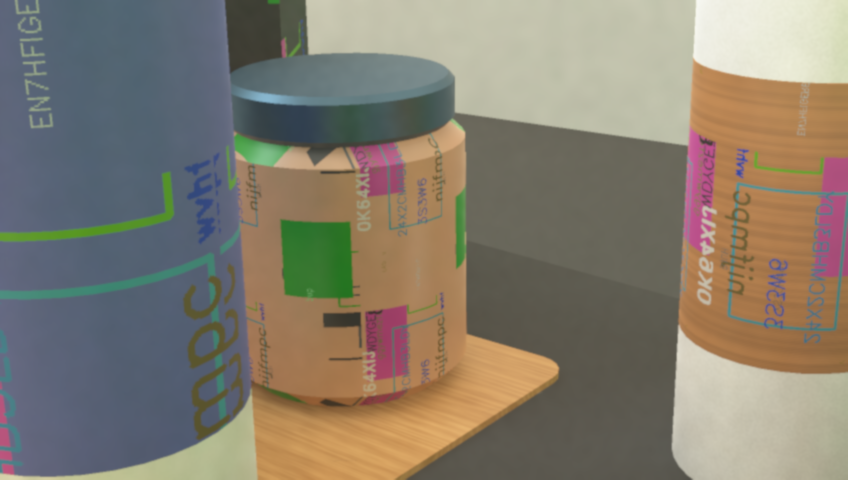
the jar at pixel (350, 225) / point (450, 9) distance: 3399 millimetres.
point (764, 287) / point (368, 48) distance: 3658 millimetres.
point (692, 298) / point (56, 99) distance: 175 millimetres.
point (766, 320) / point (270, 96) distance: 151 millimetres.
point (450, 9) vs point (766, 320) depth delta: 3373 millimetres.
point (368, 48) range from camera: 3905 millimetres.
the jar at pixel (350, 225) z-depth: 358 millimetres.
